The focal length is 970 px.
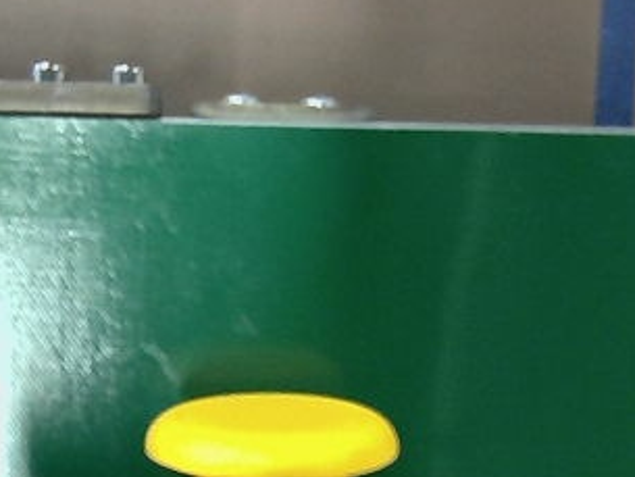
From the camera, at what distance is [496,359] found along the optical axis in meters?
0.19

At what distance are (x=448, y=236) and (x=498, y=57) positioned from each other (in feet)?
0.31

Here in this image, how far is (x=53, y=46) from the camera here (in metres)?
0.25

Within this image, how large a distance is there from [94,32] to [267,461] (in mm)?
141

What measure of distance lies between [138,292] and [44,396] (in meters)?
0.03

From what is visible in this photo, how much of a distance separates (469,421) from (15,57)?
14.8 cm

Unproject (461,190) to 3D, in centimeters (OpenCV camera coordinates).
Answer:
(2.7, -0.9, 18.9)

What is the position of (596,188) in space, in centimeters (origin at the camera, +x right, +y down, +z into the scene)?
(5.3, -0.9, 19.3)

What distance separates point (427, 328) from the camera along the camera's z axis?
0.19 meters

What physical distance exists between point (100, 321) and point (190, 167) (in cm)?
3.4

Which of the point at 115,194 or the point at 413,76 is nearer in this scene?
the point at 115,194

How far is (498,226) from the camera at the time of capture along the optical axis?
7.49 inches

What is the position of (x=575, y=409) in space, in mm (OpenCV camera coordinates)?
(49, 33, 193)

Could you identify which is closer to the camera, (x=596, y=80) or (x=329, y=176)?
(x=329, y=176)

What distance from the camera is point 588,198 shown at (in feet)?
0.63

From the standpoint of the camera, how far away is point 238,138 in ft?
0.60

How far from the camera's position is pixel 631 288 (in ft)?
0.64

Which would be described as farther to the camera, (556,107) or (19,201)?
(556,107)

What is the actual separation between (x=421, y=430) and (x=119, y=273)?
0.07 m

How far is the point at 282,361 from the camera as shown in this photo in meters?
0.18

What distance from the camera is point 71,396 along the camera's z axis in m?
0.18
